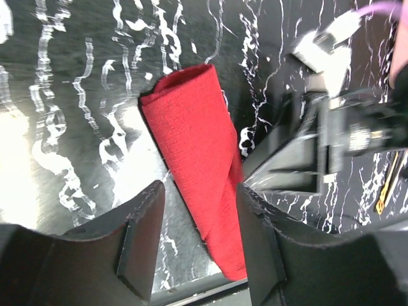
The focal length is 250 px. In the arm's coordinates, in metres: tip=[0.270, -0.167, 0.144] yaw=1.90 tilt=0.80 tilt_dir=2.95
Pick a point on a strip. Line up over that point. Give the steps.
Strip: at (197, 159)
Spot straight below the gripper: (145, 151)
Offset right in the image ≈ 0.051 m
Offset up in the image ≈ -0.008 m
Image right, in the arm's axes = (cos(yaw), sin(yaw)) = (cos(1.90), sin(1.90)) = (-0.323, 0.946)
Image up, in the arm's axes = (-sin(yaw), cos(yaw)) = (-0.946, -0.323)
Move = offset right × image right + offset up × image up = 0.051 × (-0.323, 0.946) + (-0.008) × (-0.946, -0.323) = (-0.009, 0.051) m
New position = tip + move = (0.270, -0.167) + (-0.009, 0.051) = (0.261, -0.116) m
Distance to move = √((-0.009)² + 0.051²) = 0.052 m
Already lined up (within 0.02 m)? 0.052 ≥ 0.02, so no
